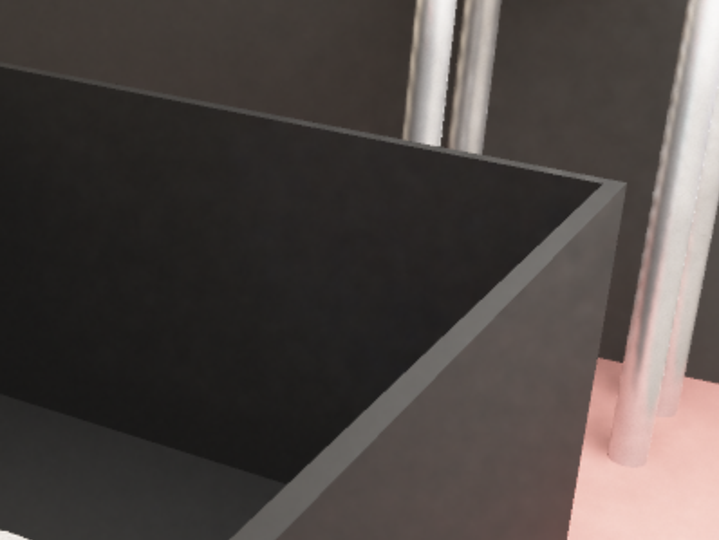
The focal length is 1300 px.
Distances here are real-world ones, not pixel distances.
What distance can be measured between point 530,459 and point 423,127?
0.239 m

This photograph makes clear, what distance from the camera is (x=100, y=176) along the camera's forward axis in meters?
0.580

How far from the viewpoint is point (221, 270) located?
0.568m

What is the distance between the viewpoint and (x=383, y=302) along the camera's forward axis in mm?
540

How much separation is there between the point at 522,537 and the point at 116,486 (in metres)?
0.201

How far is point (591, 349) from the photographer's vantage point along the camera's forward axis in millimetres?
500

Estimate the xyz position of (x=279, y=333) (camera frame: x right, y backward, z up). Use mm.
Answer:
(-35, -566, -28)

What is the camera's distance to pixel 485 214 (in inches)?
20.08

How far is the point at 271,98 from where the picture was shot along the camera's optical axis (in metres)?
0.783

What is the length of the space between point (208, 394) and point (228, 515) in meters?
0.060

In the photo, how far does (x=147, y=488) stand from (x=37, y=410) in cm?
9.1

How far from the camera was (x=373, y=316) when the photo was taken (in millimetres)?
544

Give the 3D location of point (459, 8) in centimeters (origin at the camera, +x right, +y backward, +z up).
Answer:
(5.6, -72.7, 14.6)

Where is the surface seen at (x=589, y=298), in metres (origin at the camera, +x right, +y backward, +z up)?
(0.083, -0.474, -0.011)

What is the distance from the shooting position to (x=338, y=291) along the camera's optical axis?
547mm

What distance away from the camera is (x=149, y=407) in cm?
60.8
